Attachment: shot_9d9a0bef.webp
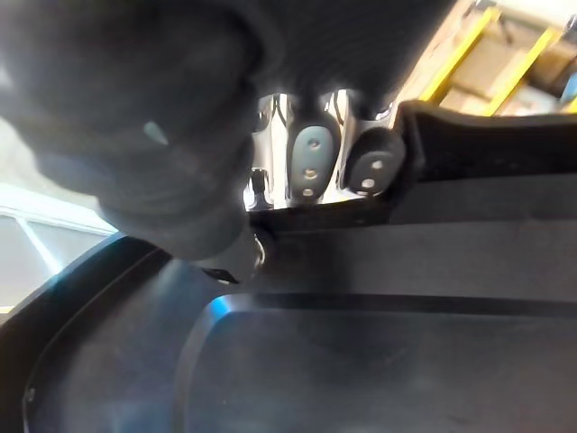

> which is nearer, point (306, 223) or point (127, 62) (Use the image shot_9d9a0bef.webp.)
point (127, 62)
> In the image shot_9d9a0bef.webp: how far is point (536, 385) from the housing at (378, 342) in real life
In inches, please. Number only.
2.4
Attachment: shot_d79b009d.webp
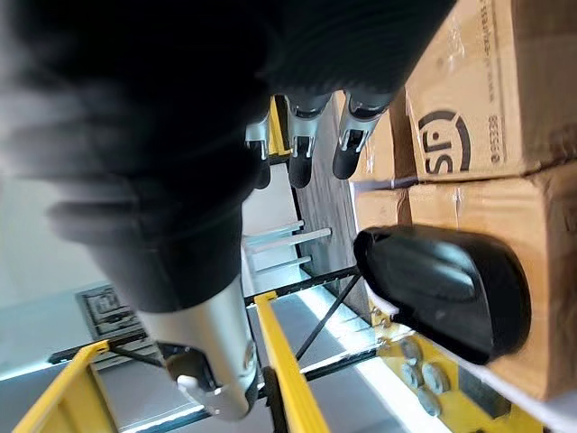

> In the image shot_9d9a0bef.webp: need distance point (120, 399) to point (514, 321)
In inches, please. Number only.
8.5
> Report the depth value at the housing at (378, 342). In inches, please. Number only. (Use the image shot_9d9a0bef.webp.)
4.8
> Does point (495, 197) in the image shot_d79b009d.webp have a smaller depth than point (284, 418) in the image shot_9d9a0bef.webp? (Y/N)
N
